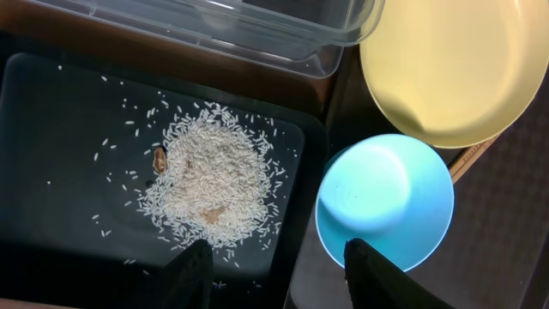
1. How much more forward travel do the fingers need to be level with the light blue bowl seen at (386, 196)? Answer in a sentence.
Counting only the direction the gripper points, the light blue bowl seen at (386, 196) is ahead of the jaw tips by 15.6 centimeters.
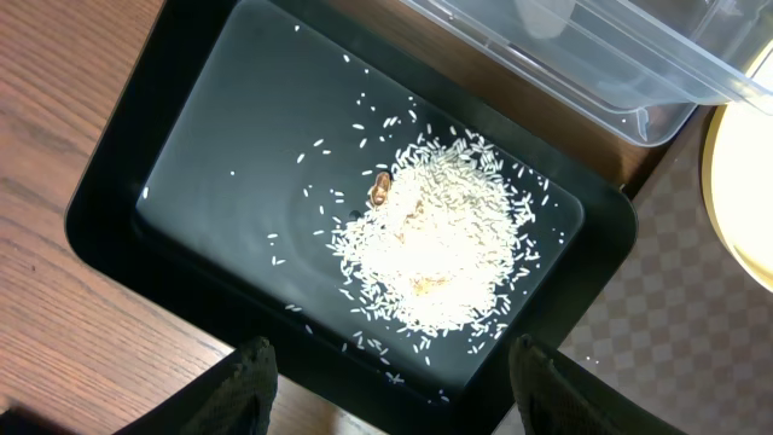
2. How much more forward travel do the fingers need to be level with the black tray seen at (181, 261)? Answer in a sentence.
Counting only the direction the gripper points, the black tray seen at (181, 261) is ahead of the jaw tips by 14.5 centimeters.
